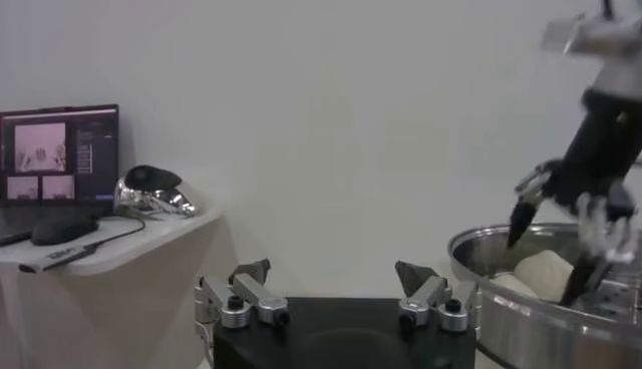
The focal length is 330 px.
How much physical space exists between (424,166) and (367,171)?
4.67 inches

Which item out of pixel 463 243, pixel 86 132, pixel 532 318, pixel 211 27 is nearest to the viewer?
pixel 532 318

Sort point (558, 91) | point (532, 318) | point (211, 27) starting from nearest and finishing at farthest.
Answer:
point (532, 318)
point (558, 91)
point (211, 27)

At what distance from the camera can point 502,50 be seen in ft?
2.06

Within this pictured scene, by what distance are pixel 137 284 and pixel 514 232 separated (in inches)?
34.95

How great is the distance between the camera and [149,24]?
787 mm

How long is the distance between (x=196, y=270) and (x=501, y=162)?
74.0 cm

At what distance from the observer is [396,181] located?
699 millimetres

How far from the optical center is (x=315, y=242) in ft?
2.47

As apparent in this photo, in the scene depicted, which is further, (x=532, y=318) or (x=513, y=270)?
(x=513, y=270)

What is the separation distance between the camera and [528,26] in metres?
0.61

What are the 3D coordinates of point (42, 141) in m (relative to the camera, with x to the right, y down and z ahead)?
(-0.730, -0.115, 0.851)

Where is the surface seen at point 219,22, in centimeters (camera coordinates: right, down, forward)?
(-23.6, -37.2, 74.7)

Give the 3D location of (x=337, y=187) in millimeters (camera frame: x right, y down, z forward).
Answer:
(33, 2, 728)

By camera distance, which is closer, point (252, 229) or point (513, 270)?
point (513, 270)

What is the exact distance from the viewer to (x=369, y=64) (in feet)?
2.25

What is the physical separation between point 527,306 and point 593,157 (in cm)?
14.7

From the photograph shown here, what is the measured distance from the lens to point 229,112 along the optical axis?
0.76 meters

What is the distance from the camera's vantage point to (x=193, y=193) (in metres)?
0.79

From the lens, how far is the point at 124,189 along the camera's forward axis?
0.73m

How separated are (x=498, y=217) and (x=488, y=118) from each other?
0.648ft

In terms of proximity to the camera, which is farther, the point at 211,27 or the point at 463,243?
the point at 211,27

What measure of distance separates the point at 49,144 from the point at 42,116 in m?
0.08
